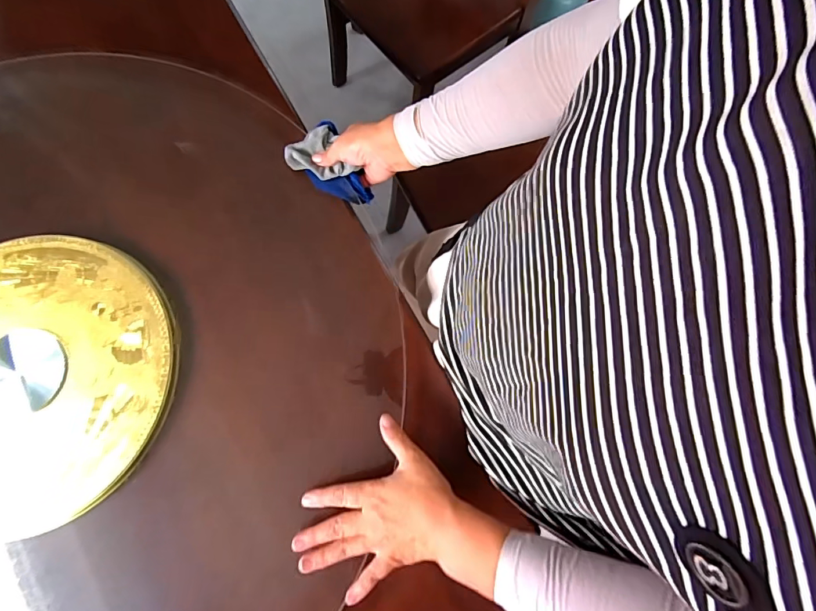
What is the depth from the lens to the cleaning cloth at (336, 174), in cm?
60.5
